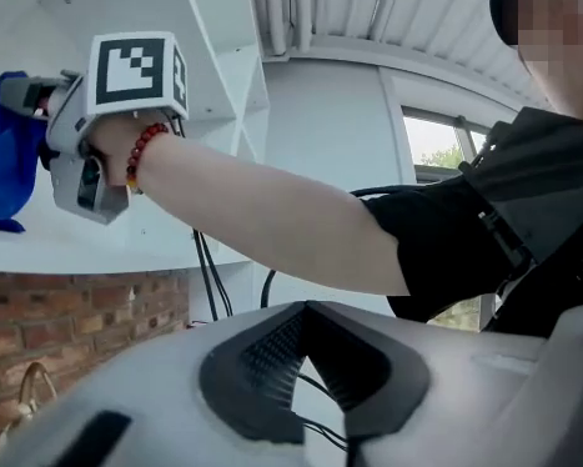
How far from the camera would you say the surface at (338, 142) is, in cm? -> About 104.1 centimetres from the camera.
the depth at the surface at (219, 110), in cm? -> It's roughly 35.1 centimetres from the lens.
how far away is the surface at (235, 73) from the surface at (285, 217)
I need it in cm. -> About 52.6 centimetres, straight-line.
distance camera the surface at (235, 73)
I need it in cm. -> The depth is 40.4 centimetres.
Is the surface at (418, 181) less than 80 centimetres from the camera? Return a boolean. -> False
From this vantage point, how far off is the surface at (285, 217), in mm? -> Depth: 138 millimetres.
